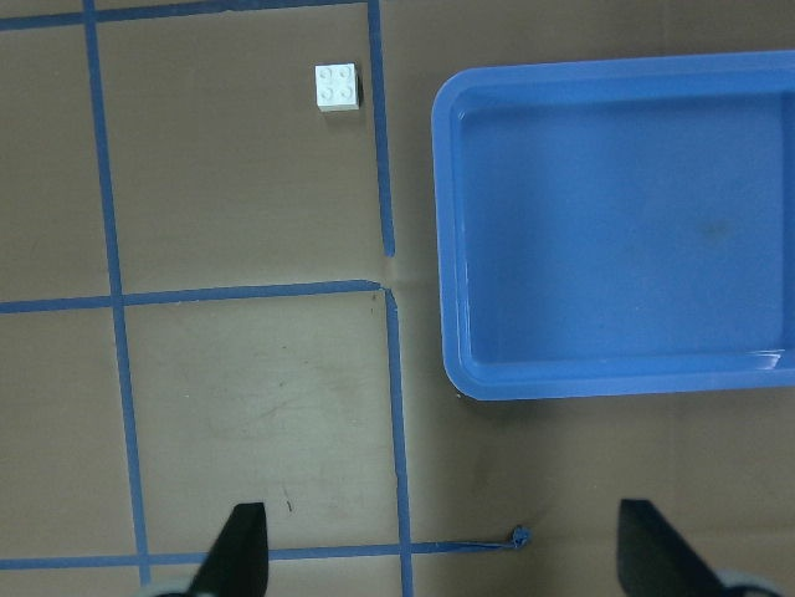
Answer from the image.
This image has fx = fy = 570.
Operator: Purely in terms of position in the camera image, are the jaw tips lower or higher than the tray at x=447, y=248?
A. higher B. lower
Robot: B. lower
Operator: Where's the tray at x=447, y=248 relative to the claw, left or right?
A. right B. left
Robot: A. right
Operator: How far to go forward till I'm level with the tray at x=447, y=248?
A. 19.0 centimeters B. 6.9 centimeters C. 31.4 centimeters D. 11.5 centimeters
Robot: C. 31.4 centimeters
